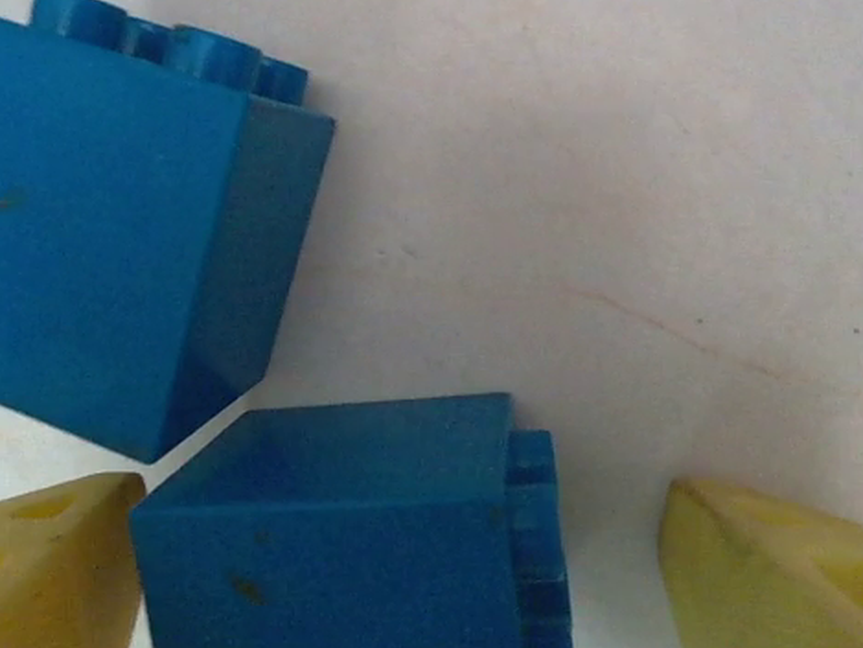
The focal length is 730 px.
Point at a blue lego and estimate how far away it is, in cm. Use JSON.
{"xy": [348, 566], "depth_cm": 6.9}
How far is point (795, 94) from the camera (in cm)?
8.6
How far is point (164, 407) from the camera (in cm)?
7.2
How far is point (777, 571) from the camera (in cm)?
6.7
